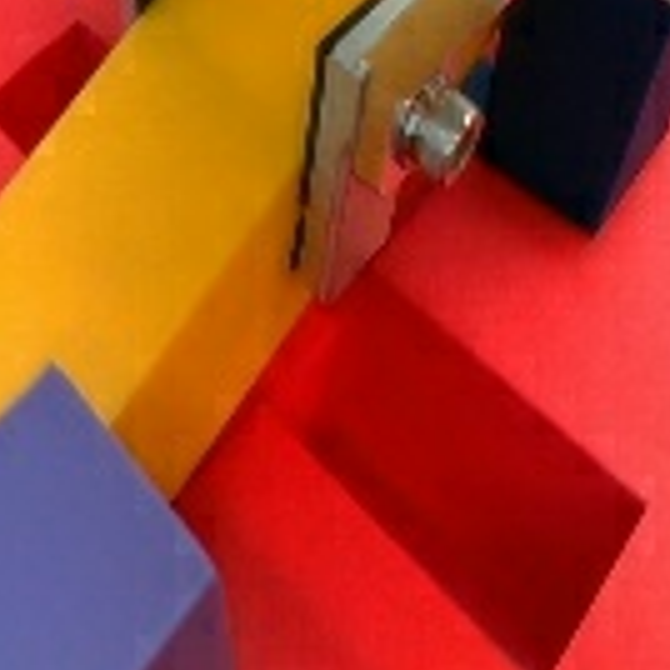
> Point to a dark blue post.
x=602, y=87
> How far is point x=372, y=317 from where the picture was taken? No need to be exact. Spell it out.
one hundred seventy-eight millimetres
